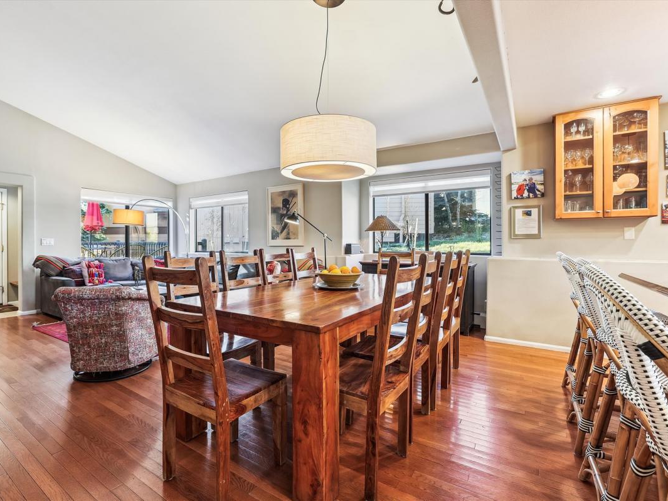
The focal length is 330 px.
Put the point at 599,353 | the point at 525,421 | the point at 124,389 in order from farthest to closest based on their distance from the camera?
1. the point at 124,389
2. the point at 525,421
3. the point at 599,353

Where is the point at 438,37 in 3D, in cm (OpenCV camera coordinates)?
(84, -172, 271)

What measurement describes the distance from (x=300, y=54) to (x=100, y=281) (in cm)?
456

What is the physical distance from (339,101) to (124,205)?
5.33 metres

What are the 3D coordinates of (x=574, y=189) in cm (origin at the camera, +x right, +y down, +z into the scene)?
(231, -59, 327)

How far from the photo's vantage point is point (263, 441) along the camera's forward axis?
1.81 m

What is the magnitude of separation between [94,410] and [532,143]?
443 centimetres

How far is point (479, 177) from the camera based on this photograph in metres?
4.50

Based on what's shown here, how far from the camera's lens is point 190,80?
12.5ft

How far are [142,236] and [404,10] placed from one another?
264 inches

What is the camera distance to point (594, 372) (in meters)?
1.67

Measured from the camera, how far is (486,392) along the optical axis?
2388 millimetres

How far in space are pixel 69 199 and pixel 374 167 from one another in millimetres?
6069

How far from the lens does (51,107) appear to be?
4.98 m

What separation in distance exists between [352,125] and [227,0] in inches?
73.6

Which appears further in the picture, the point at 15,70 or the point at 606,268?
the point at 15,70

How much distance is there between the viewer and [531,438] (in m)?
1.83

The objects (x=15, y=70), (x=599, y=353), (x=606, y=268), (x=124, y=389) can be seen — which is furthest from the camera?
(x=15, y=70)

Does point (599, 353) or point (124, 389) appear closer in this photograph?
point (599, 353)

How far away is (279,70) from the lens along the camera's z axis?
341 cm

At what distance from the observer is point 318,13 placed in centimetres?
266

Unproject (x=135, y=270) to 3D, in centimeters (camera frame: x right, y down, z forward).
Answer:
(-351, 35, 577)
